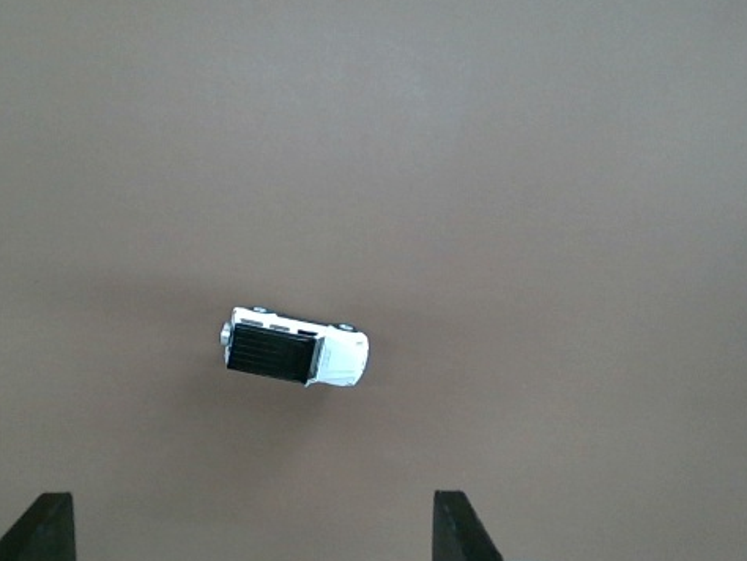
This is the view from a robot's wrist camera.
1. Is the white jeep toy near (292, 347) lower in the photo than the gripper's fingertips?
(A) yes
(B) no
B
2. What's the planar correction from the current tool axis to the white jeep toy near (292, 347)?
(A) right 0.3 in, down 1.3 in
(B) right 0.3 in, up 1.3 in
A
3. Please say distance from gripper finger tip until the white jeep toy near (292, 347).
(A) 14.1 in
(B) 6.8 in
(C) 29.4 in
A
